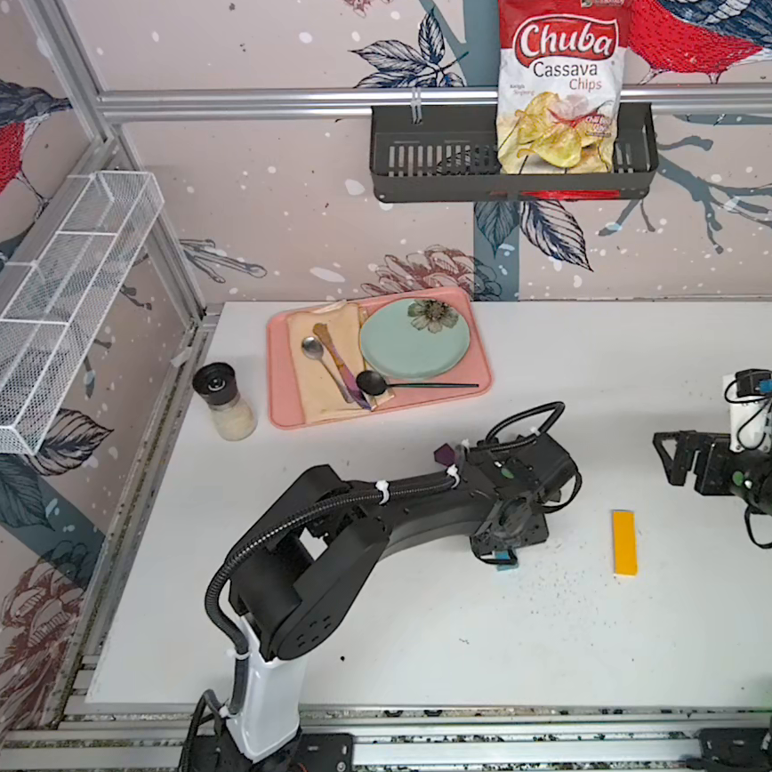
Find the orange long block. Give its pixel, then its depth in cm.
(626, 528), 94.2 cm
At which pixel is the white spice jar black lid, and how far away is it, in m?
(231, 414), 1.008 m
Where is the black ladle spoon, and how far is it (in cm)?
(367, 382), 109.0 cm
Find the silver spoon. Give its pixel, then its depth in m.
(311, 347), 1.145 m
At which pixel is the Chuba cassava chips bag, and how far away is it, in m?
(561, 46), 0.839 m
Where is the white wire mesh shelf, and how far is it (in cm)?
(1, 396), 70.9 cm
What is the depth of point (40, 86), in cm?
85.4
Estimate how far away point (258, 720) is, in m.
0.59
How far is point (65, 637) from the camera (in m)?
0.89
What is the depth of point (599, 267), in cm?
121.9
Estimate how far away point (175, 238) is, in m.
1.15
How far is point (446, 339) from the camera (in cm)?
115.6
